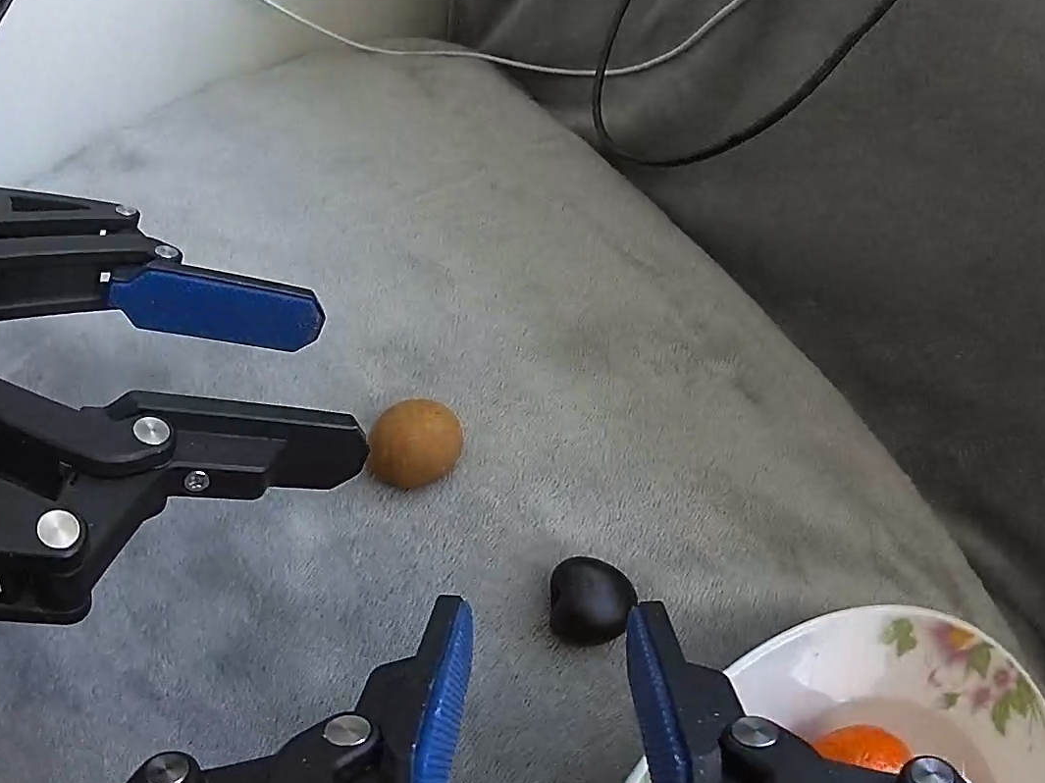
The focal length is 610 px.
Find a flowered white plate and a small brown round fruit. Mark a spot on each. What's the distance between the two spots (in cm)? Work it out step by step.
Flowered white plate: pixel (917, 674), depth ≈ 14.6 cm
Small brown round fruit: pixel (416, 440), depth ≈ 16.4 cm
Offset across the image ≈ 16.1 cm
Depth offset = 16.4 - 14.6 = 1.8 cm
Total distance = √(offset across the image² + depth offset²) = √(16.1² + 1.8²) = 16.2 cm
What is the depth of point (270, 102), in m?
0.253
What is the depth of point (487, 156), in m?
0.248
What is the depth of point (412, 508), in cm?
17.1
